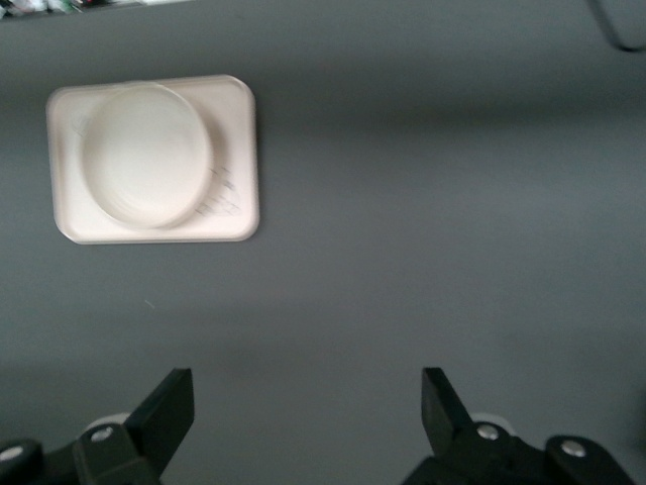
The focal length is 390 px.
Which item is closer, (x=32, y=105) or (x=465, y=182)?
(x=465, y=182)

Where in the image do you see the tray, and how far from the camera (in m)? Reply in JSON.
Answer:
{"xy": [234, 172], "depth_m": 0.547}

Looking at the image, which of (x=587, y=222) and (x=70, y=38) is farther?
(x=70, y=38)

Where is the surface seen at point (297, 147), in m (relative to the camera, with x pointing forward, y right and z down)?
(0.536, -0.039, -0.133)

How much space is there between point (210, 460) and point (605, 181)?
2.224 feet

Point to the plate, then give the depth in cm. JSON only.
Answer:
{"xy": [146, 154], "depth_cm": 56.1}

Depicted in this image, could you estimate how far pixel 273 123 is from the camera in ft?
1.77

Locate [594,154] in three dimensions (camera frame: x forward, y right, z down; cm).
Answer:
(48.8, 33.8, -11.3)

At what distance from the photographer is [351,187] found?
53.1 cm

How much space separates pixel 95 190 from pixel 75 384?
12.22 inches

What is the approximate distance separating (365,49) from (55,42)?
17.94 inches

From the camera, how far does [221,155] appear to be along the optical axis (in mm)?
548

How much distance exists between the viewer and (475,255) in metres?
0.52

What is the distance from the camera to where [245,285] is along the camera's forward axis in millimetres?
562

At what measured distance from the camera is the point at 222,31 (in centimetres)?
53.7

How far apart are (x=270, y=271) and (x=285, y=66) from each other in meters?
0.28

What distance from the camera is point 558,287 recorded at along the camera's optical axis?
507 mm

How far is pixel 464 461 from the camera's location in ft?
0.30
